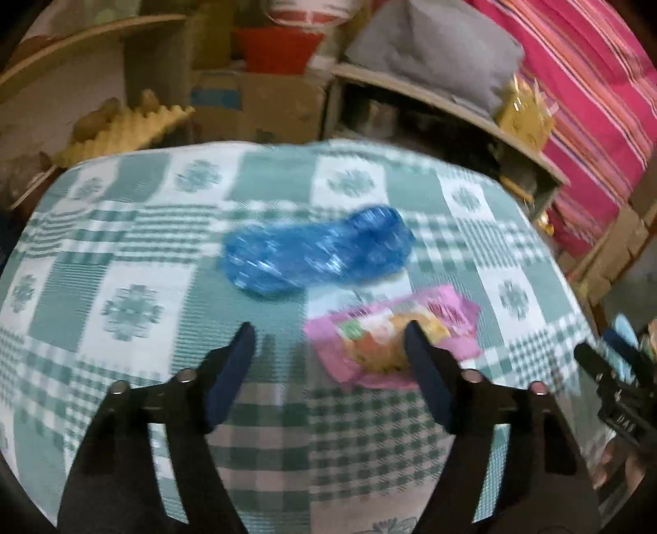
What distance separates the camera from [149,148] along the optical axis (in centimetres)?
38.9

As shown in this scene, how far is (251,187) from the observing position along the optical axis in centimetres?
22.7

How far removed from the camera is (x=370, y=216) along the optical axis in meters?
0.172

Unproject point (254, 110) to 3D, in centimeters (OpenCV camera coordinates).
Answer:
(-17.2, -35.1, 49.8)

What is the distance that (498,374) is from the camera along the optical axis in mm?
147

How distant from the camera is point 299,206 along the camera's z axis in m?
0.221

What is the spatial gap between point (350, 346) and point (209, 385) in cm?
7.7

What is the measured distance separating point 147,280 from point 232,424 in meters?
0.115

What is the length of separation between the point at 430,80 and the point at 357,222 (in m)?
0.675

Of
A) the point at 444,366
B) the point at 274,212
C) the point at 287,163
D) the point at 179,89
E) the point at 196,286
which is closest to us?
the point at 444,366

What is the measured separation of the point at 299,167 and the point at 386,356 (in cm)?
20.3

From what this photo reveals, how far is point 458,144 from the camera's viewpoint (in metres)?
0.709

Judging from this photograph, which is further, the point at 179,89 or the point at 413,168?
the point at 179,89

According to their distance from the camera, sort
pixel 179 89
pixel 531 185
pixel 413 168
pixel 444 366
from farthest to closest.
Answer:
pixel 531 185 > pixel 179 89 > pixel 413 168 > pixel 444 366

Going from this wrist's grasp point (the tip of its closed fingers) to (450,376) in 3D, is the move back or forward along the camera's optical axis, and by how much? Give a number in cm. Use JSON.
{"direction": "back", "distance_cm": 5.5}

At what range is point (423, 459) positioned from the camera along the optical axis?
10.6 cm

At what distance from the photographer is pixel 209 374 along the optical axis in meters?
0.073

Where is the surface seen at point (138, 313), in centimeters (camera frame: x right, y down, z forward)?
(-12.7, 3.4, 13.1)

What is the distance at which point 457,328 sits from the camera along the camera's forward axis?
139 millimetres

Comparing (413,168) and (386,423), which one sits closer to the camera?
(386,423)

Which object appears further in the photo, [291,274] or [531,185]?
[531,185]

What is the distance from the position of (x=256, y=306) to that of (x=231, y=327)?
0.021 metres

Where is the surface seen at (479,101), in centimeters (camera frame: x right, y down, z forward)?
(42.8, -45.4, 51.6)

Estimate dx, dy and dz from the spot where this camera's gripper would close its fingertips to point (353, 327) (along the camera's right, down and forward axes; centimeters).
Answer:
(1.4, 0.1, 0.4)

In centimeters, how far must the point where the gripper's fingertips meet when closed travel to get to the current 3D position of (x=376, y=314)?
3.1

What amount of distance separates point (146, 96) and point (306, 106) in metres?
0.408

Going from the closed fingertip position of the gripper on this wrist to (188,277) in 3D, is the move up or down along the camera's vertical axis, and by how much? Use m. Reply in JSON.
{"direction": "up", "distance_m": 0.023}
